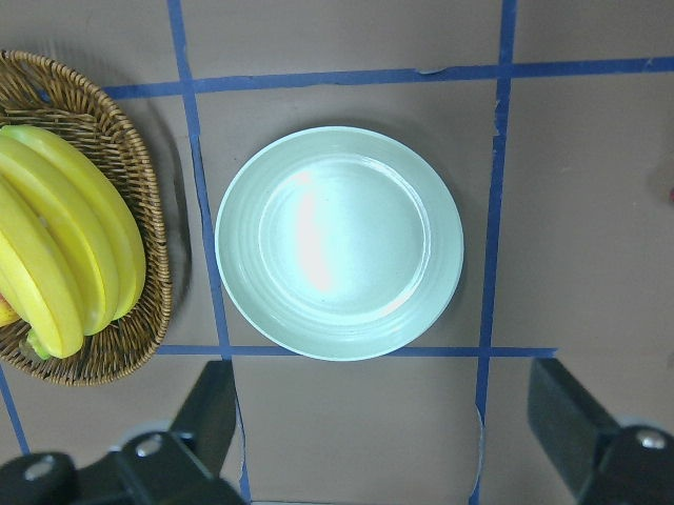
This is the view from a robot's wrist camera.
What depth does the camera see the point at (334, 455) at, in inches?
roughly 19.6 inches
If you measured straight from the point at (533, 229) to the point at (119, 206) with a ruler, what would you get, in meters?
roughly 0.328 meters
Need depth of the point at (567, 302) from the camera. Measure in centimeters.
roughly 41.7 centimeters
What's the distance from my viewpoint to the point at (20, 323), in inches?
roughly 17.6 inches
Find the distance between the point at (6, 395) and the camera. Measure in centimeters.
roughly 50.4 centimeters
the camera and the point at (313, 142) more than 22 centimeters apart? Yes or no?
yes
